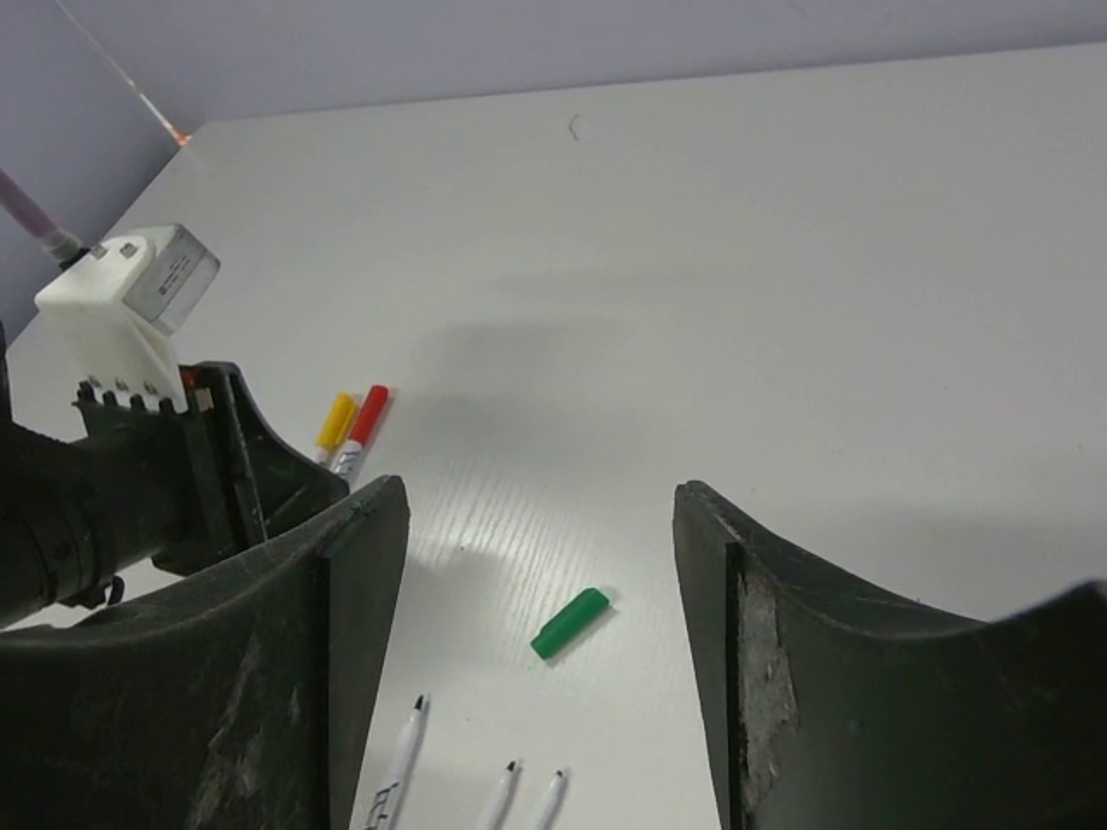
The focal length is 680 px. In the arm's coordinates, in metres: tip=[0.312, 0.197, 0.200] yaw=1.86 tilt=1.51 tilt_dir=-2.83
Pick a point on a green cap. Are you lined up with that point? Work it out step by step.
Green cap: at (582, 612)
Spot straight below the gripper: (688, 692)
Gap right in the image ≈ -0.045 m
Gap up in the image ≈ 0.037 m
Image right, in the arm's axes = (cos(yaw), sin(yaw)) = (cos(1.86), sin(1.86)) = (-0.285, 0.958)
Image up, in the arm's axes = (-sin(yaw), cos(yaw)) = (-0.958, -0.285)
Move = gap right × image right + gap up × image up = -0.045 × (-0.285, 0.958) + 0.037 × (-0.958, -0.285) = (-0.023, -0.054) m
New position = tip + move = (0.312, 0.197) + (-0.023, -0.054) = (0.289, 0.143) m
Distance to move = √((-0.023)² + (-0.054)²) = 0.059 m
Lined up (within 0.02 m)? 0.059 ≥ 0.02, so no
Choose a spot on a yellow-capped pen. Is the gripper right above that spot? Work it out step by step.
Yellow-capped pen: at (343, 410)
Spot straight below the gripper: (688, 692)
Gap right in the image ≈ -0.205 m
Gap up in the image ≈ 0.185 m
Image right, in the arm's axes = (cos(yaw), sin(yaw)) = (cos(1.86), sin(1.86)) = (-0.285, 0.958)
Image up, in the arm's axes = (-sin(yaw), cos(yaw)) = (-0.958, -0.285)
Move = gap right × image right + gap up × image up = -0.205 × (-0.285, 0.958) + 0.185 × (-0.958, -0.285) = (-0.119, -0.249) m
New position = tip + move = (0.312, 0.197) + (-0.119, -0.249) = (0.193, -0.052) m
Distance to move = √((-0.119)² + (-0.249)²) = 0.276 m
Lined up (within 0.02 m)? 0.276 ≥ 0.02, so no
